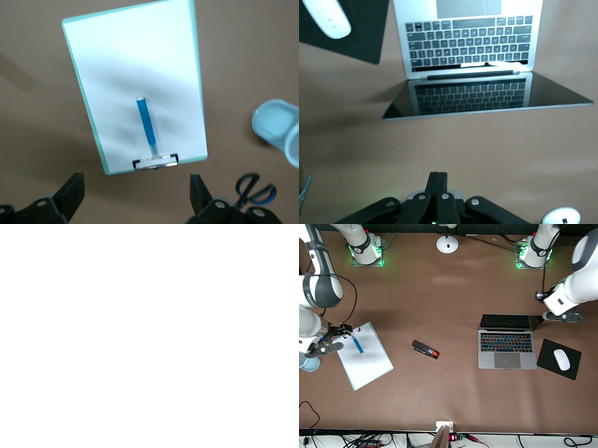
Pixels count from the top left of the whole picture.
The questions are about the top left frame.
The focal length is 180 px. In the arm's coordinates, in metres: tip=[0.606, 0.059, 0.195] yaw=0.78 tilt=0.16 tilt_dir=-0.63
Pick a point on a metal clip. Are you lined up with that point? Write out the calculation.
Metal clip: pixel (156, 162)
Going straight down, the gripper lands at: (141, 117)
Error right in the picture ≈ 0.028 m
Error up in the picture ≈ -0.100 m
Picture right, in the arm's axes = (cos(yaw), sin(yaw)) = (cos(0.78), sin(0.78)) = (0.711, 0.703)
Picture up, in the arm's axes = (-sin(yaw), cos(yaw)) = (-0.703, 0.711)
Move = error right × picture right + error up × picture up = 0.028 × (0.711, 0.703) + (-0.100) × (-0.703, 0.711) = (0.090, -0.051) m
Goal = tip + move = (0.606, 0.059) + (0.090, -0.051) = (0.696, 0.008) m
Length of the move = √(0.090² + (-0.051)²) = 0.103 m
Lined up (within 0.02 m)? 0.103 ≥ 0.02, so no
